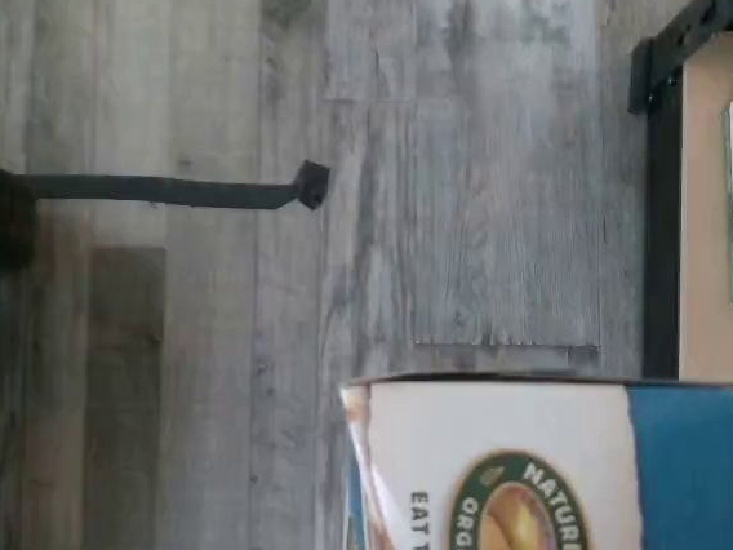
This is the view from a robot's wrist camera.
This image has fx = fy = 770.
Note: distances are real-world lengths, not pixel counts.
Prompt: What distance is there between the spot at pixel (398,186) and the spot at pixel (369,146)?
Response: The actual distance between the spot at pixel (398,186) and the spot at pixel (369,146) is close to 37 mm.

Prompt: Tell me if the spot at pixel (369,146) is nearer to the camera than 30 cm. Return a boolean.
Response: false

